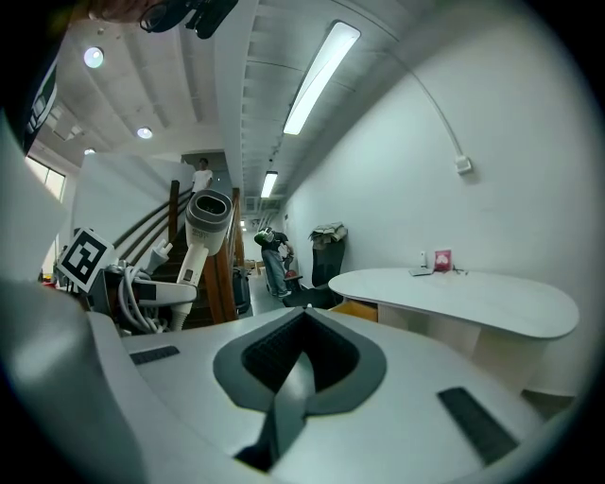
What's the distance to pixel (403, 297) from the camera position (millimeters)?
480 mm
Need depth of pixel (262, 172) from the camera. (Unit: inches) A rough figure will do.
106 in
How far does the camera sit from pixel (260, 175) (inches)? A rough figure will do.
110 in
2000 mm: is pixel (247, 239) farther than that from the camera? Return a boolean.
true
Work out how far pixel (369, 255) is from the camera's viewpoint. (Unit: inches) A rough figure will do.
49 in
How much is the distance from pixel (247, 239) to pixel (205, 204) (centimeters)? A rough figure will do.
486 cm
